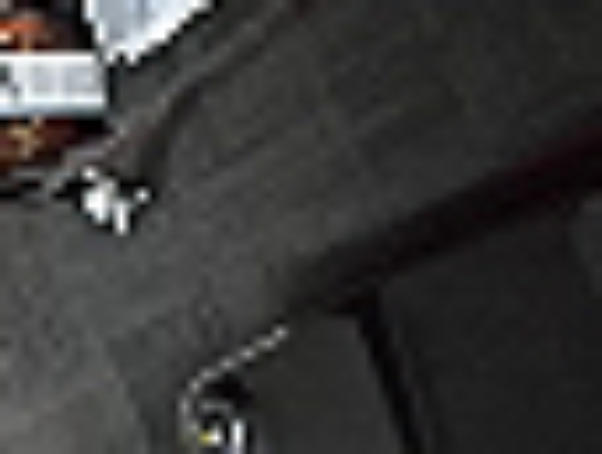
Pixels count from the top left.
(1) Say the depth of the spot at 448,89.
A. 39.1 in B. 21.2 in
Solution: A
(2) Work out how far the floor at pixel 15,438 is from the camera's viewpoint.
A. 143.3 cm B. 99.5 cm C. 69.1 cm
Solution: A
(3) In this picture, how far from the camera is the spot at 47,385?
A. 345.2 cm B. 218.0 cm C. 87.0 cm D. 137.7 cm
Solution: D
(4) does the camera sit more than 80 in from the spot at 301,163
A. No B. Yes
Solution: A
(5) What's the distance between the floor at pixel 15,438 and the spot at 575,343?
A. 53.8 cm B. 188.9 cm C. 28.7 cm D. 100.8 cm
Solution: D
